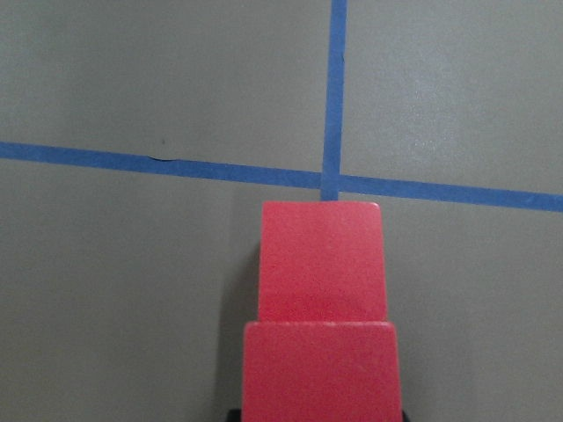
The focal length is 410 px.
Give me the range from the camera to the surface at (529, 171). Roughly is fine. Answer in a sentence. The surface at (529, 171) sits about 0.23m away.
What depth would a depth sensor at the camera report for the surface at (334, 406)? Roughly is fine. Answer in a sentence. The surface at (334, 406) sits about 0.13m away.
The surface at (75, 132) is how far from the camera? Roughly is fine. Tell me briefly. About 0.24m.
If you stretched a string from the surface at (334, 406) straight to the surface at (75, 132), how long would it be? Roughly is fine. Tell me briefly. ~0.20m
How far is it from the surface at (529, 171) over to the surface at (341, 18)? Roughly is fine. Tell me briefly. roughly 0.15m
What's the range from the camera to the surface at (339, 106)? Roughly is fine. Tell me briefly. About 0.24m.
